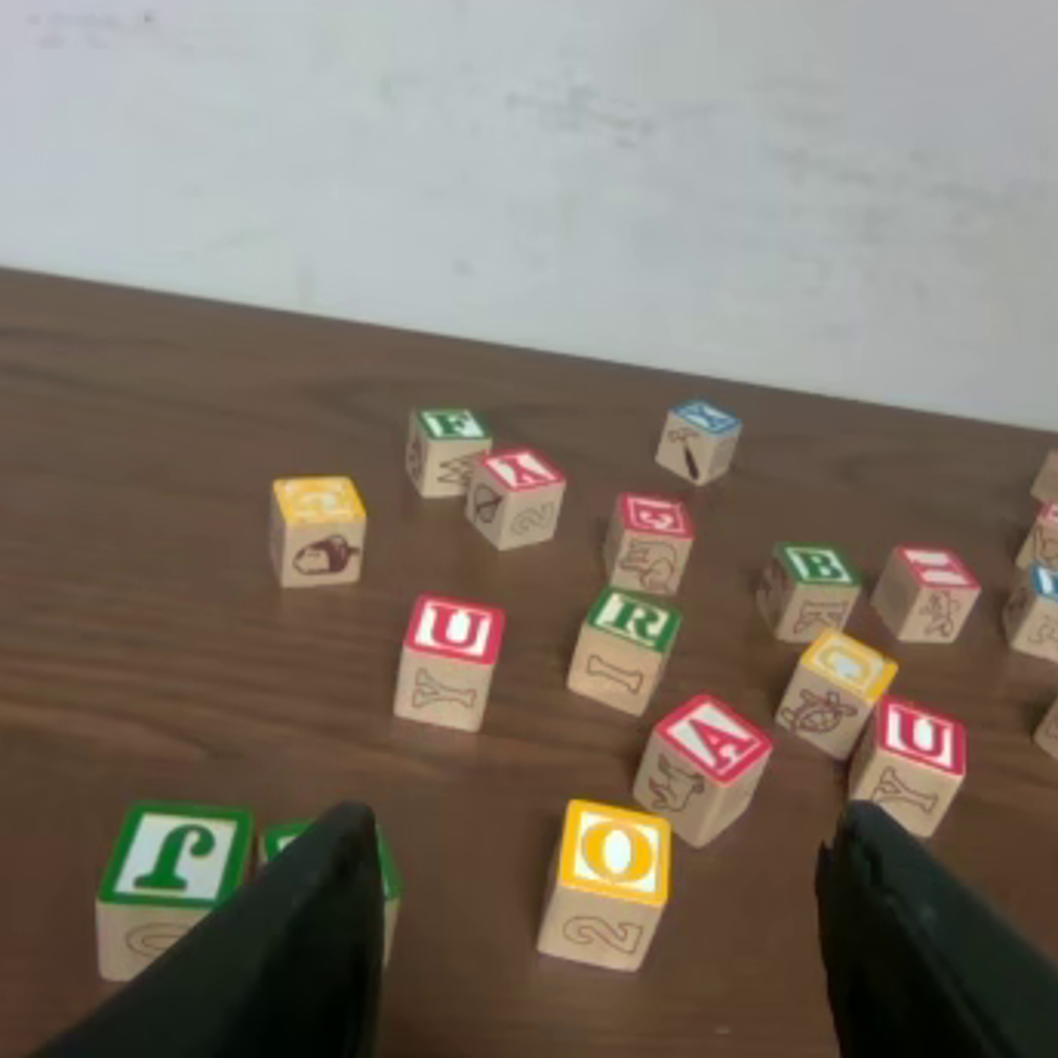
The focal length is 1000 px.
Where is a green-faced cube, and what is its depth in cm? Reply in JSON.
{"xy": [632, 625], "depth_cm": 35.3}
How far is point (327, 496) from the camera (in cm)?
38.0
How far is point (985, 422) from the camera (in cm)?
68.2
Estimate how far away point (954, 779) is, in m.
0.324
